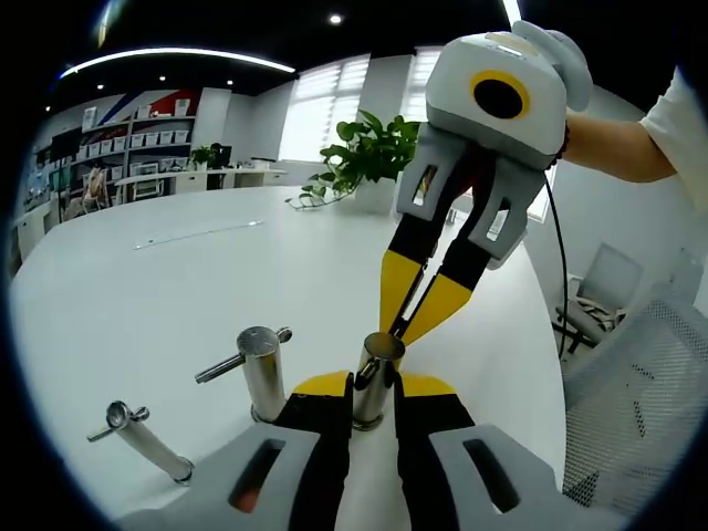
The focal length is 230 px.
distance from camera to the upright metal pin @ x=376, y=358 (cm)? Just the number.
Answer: 9.5
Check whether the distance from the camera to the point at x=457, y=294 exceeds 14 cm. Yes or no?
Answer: No.
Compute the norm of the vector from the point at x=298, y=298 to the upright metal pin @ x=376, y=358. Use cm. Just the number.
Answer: 16.3
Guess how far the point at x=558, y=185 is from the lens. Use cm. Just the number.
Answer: 156.3
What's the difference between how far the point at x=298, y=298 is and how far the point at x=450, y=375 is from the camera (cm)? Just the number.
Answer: 6.4
